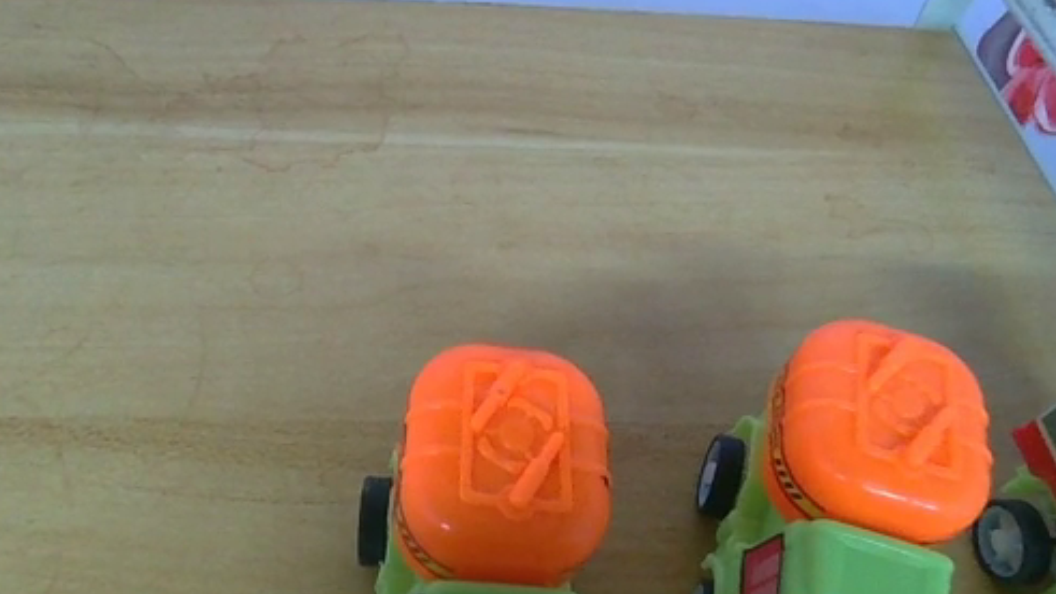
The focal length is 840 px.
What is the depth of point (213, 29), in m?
0.197
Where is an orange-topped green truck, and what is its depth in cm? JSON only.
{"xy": [859, 470], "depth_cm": 10.0}
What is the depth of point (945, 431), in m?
0.103
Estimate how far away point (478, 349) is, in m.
0.106
